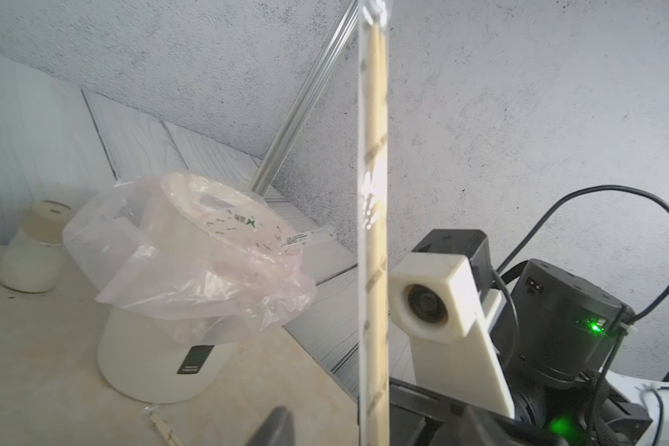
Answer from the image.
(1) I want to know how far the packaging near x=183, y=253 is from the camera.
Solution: Approximately 335 millimetres
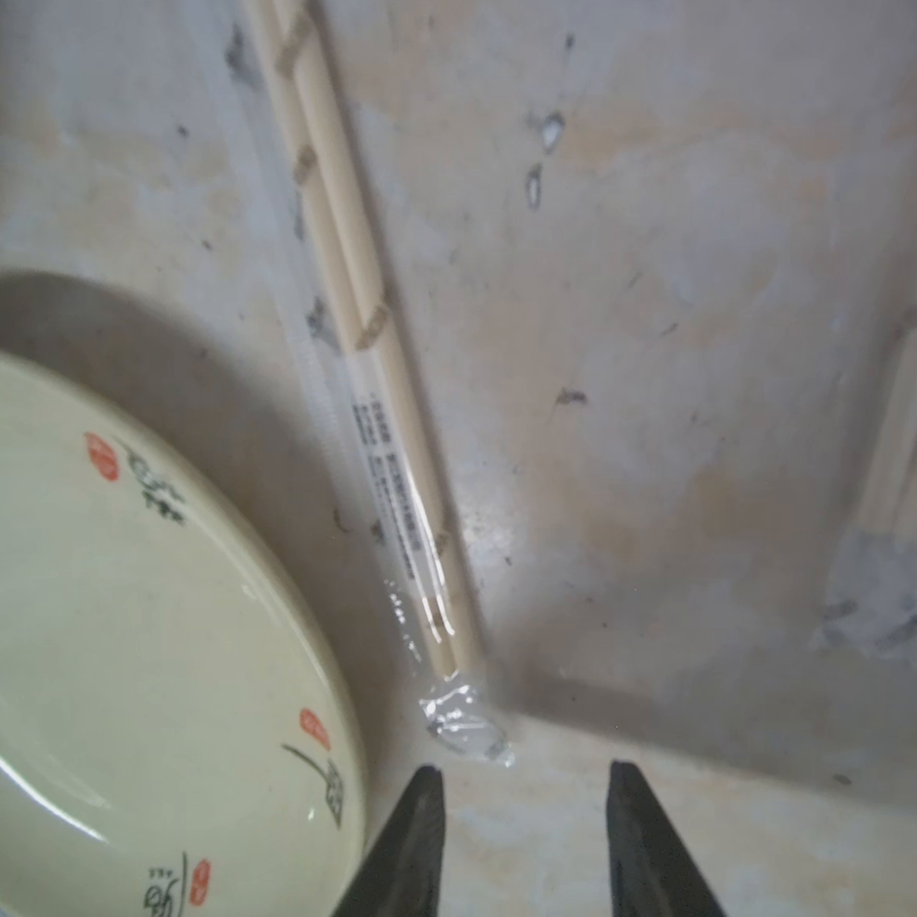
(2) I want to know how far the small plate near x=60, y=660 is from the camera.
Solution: Approximately 126 millimetres
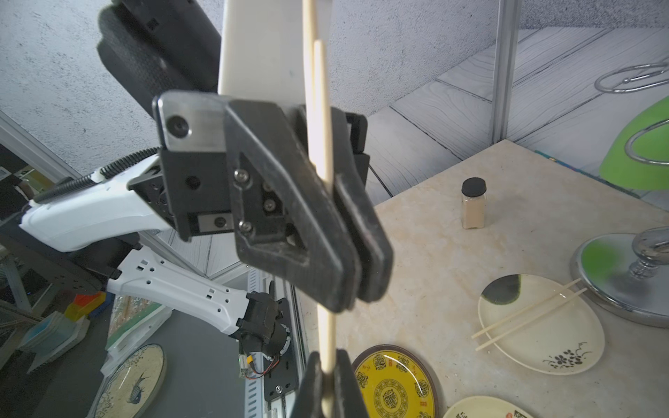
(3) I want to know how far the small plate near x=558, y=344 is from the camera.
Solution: Approximately 347 millimetres
